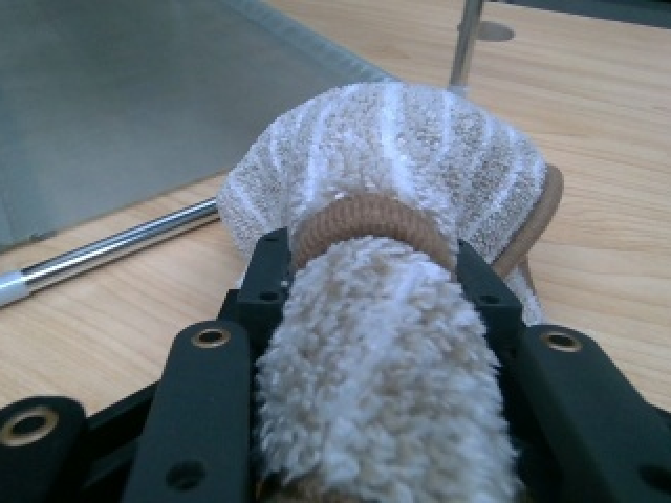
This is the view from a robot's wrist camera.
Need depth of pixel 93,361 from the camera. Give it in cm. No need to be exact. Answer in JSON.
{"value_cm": 16}
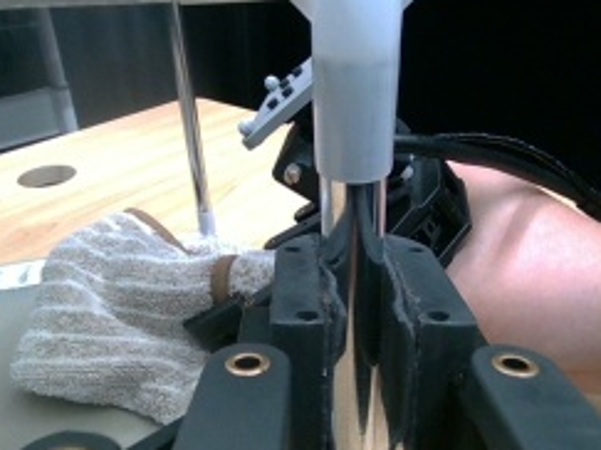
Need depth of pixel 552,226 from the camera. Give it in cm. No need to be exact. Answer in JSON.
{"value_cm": 20}
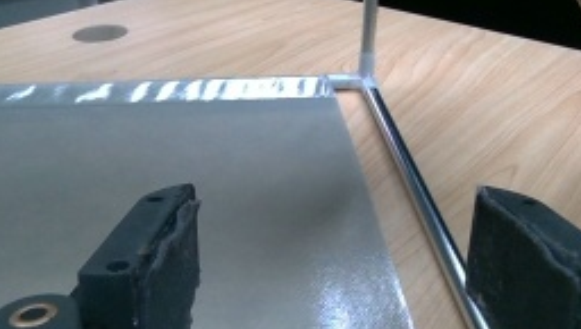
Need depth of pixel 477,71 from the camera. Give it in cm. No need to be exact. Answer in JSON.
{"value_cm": 40}
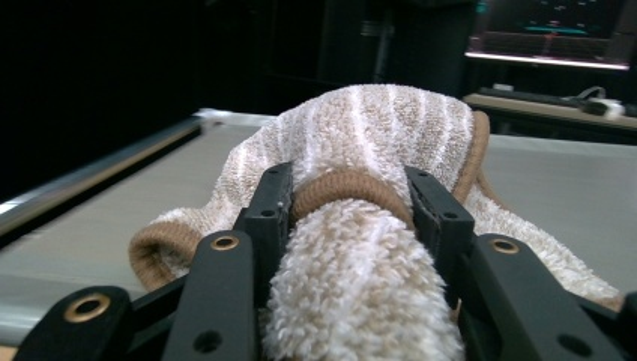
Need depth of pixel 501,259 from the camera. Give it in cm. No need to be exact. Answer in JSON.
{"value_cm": 7}
